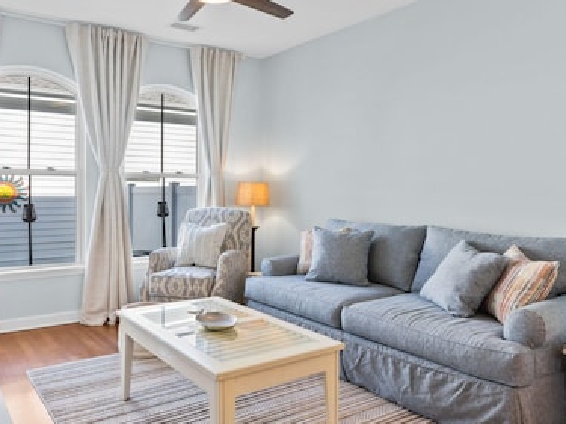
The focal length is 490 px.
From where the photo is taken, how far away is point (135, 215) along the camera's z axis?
5049 millimetres

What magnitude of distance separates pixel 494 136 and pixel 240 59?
293 centimetres

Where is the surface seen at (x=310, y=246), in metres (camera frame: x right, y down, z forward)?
(0.21, 0.28, 4.03)

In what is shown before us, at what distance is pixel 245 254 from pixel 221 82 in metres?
2.00

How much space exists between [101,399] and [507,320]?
2.20 metres

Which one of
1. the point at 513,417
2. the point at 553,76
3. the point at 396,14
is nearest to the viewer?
the point at 513,417

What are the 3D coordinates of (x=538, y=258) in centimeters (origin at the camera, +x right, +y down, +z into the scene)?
(147, 27, 297)

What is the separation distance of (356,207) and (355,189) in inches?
6.4

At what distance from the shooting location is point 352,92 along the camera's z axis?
447 centimetres

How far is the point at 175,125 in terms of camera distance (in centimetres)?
516

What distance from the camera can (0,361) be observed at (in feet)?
11.1

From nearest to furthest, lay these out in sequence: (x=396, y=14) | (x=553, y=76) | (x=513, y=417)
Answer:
(x=513, y=417) < (x=553, y=76) < (x=396, y=14)

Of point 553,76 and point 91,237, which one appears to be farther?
point 91,237

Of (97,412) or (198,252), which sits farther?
(198,252)

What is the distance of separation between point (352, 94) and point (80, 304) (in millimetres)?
3133

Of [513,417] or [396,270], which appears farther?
[396,270]

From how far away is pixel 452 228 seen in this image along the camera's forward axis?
3690mm

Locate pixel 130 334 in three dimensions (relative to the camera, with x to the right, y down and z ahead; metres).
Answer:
(-0.83, 0.66, 2.64)

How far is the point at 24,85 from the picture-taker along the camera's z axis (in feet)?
13.8

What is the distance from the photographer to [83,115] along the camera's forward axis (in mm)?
4310

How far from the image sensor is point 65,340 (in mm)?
3871

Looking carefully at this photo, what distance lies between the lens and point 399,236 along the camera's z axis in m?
3.73

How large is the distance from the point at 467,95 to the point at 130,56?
2.94m
